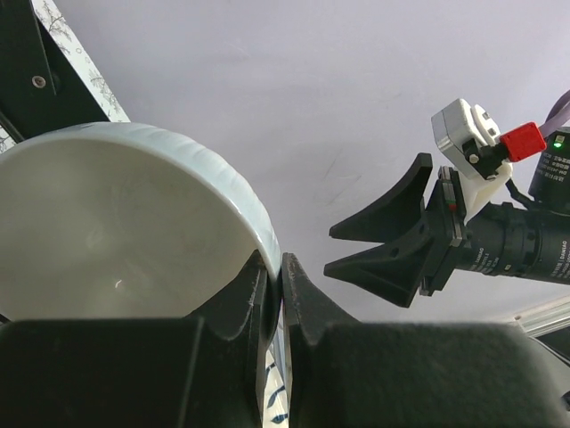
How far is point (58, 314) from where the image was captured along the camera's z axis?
0.502 ft

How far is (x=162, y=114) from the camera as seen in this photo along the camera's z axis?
17.19 inches

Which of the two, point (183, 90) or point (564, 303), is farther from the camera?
point (564, 303)

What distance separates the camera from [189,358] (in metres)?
0.038

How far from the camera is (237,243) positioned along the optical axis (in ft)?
0.482

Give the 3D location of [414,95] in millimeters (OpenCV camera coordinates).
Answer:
(180, -160, 458)

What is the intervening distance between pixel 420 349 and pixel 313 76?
0.446 m

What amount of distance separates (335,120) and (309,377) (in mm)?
448

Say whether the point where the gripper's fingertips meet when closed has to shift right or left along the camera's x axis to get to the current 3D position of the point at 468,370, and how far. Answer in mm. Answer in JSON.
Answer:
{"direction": "right", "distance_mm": 18}

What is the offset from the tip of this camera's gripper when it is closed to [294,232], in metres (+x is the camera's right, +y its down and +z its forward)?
(0.027, 0.006, 0.403)

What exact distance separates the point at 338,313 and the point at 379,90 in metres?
0.428

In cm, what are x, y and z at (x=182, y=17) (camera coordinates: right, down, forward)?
(-10.8, -22.4, 38.8)

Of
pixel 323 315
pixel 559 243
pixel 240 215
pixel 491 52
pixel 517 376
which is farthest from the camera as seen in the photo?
pixel 491 52

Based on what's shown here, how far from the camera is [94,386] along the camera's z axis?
0.096ft

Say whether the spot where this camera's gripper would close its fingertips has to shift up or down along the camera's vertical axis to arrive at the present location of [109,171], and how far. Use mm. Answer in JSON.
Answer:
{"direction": "up", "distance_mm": 35}

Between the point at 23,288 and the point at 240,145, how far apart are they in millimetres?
355

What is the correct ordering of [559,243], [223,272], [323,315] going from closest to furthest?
[323,315] < [223,272] < [559,243]

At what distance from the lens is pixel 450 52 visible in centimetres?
43.4

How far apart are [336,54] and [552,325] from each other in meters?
0.734

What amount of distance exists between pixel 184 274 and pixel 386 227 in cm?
23.0

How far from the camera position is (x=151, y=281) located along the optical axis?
164 mm

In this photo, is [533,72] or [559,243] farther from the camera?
[533,72]

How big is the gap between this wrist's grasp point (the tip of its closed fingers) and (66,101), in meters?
0.128

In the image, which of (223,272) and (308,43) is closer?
(223,272)

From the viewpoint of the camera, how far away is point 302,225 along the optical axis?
546mm

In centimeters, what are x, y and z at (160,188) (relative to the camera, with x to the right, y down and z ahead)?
(-4.7, -1.1, 14.0)

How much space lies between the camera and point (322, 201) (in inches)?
20.78
